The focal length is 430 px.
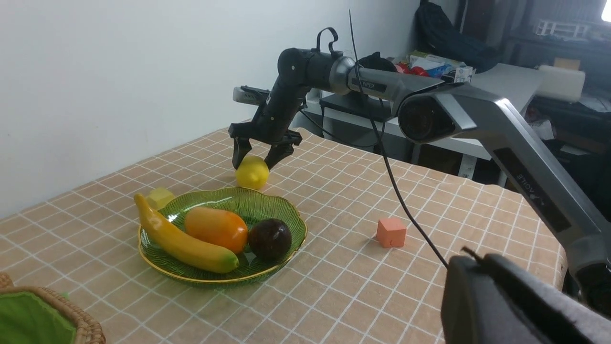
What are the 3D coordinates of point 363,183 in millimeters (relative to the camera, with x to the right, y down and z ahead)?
(110, 13, 866)

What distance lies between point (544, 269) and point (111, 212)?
692 millimetres

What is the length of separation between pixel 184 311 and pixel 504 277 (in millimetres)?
493

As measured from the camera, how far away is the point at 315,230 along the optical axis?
0.700 meters

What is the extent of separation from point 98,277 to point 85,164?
32.8cm

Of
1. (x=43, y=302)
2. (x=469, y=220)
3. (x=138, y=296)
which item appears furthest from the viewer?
(x=469, y=220)

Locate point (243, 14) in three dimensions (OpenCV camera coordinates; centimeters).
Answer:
(-16.2, -40.1, 106.6)

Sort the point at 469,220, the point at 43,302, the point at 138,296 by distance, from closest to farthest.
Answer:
the point at 43,302 → the point at 138,296 → the point at 469,220

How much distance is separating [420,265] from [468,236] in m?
0.132

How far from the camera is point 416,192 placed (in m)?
0.840

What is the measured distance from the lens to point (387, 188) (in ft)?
2.789

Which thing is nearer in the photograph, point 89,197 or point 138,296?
point 138,296

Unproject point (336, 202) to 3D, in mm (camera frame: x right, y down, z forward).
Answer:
(50, 46, 786)

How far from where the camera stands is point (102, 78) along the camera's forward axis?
2.649 ft

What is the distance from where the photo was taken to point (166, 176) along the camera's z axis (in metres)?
0.861

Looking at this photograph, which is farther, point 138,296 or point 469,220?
point 469,220

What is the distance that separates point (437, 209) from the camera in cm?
78.7

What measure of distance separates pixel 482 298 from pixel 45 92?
815mm

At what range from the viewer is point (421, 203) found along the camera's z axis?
806 millimetres

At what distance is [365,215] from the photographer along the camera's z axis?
754 millimetres

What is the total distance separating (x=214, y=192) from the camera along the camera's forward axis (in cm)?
73.6

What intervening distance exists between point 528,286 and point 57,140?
2.757 ft

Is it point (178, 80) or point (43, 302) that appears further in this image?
point (178, 80)
